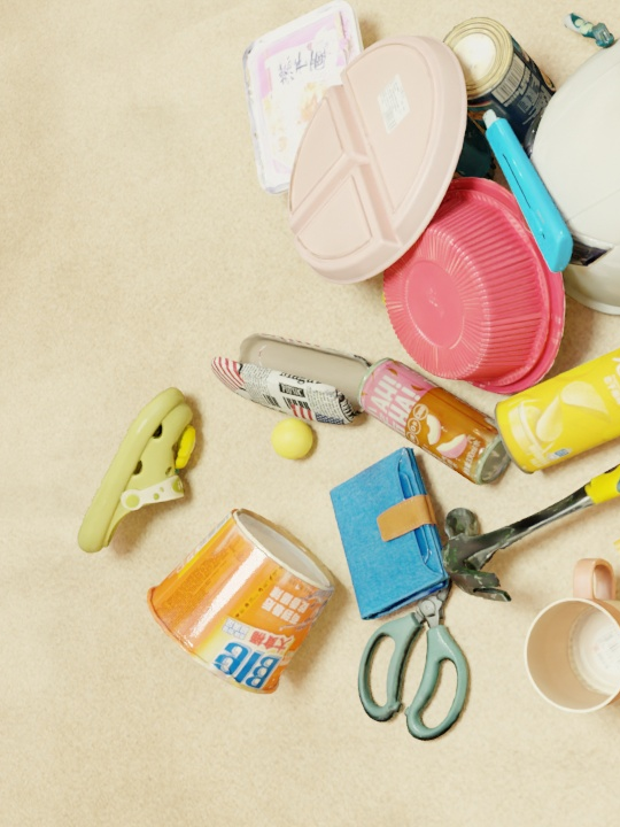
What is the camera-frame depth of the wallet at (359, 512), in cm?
96.0
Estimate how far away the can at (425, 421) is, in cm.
94.9
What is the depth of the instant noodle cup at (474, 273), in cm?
89.9
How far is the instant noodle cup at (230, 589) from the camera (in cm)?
96.8
